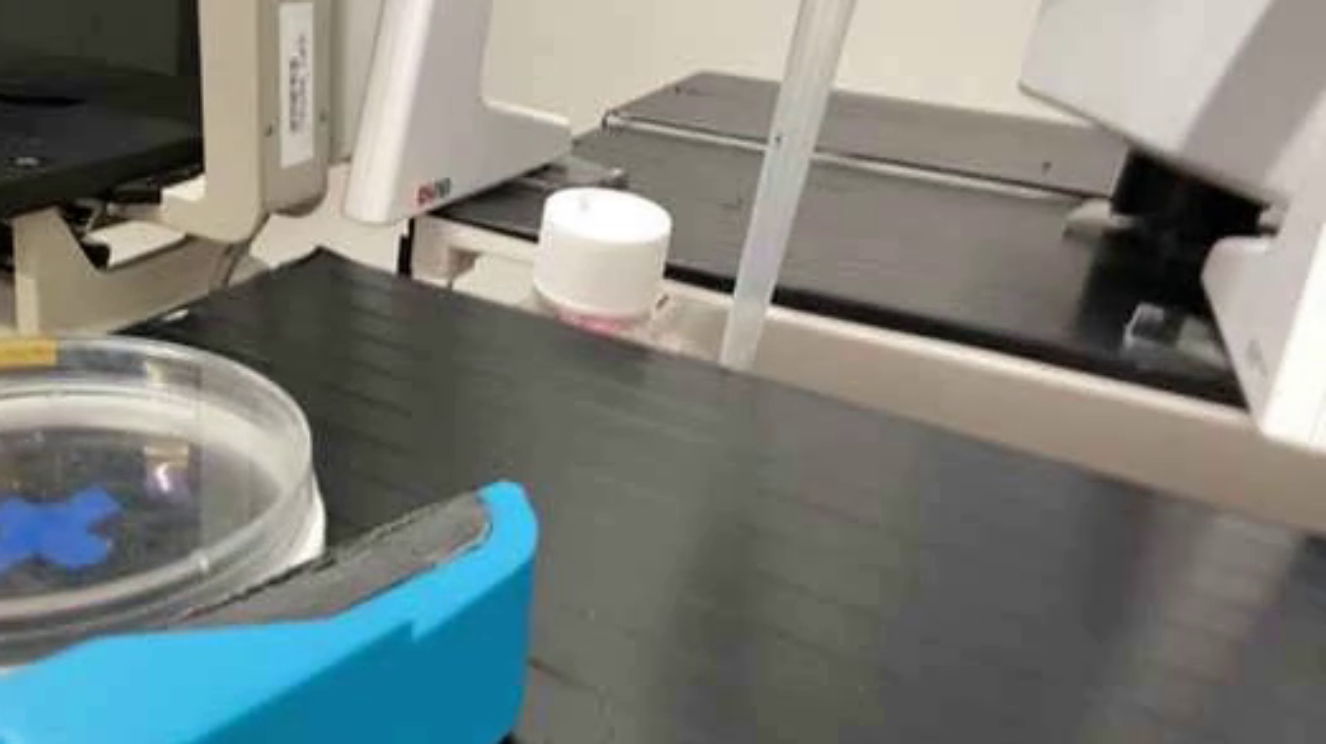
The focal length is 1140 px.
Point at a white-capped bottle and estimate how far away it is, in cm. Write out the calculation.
Location: (603, 255)
Opposite edges: (537, 248), (665, 268)
Apparent span = √((665 − 537)² + (268 − 248)²) = 130 px
True span ≈ 3.9 cm
Depth = focal length × true span / apparent span = 1140 × 3.9 / 130 = 34.2 cm
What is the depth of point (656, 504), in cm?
24.8
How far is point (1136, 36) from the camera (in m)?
0.443
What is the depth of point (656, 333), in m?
0.369
